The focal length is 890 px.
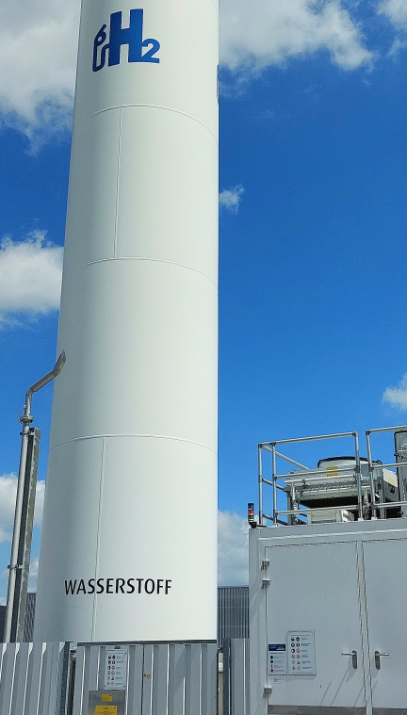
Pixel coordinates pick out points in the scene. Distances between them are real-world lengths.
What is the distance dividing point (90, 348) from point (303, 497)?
425 cm

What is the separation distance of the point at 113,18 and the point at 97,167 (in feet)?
9.70

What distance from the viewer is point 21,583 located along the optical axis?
562 inches

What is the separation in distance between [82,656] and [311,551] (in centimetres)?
320

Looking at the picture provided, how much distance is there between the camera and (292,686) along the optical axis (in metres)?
10.3

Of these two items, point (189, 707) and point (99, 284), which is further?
point (99, 284)

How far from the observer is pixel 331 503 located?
12416mm

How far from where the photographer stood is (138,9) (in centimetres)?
1570

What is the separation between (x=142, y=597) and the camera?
12.9 meters

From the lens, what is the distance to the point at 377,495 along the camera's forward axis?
12.2 m

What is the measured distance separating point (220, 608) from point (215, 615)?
33822 millimetres

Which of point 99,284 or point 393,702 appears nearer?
point 393,702

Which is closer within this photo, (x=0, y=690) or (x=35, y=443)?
(x=0, y=690)

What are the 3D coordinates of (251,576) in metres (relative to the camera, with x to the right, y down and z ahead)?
(0.58, 2.67, 11.04)

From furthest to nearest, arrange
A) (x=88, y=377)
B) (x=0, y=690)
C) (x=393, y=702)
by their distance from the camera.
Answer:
1. (x=88, y=377)
2. (x=0, y=690)
3. (x=393, y=702)

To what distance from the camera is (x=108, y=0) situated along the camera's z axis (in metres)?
16.0

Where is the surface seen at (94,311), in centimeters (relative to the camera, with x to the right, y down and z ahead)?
(-177, -76, 1444)

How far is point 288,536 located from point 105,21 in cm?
1017

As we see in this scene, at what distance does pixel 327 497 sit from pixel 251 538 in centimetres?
150

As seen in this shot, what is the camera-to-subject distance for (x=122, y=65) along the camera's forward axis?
15.6 m

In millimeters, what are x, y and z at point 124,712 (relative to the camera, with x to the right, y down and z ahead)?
(-937, 4221, 10866)

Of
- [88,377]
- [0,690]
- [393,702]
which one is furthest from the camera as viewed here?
[88,377]

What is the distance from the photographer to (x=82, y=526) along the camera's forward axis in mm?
13420
